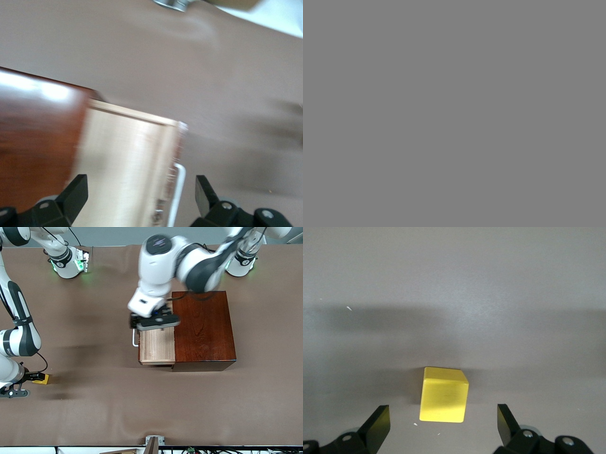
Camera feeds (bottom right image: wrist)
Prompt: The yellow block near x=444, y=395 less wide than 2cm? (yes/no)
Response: no

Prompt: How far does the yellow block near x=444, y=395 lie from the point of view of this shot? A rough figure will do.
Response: The yellow block near x=444, y=395 sits about 8in away.

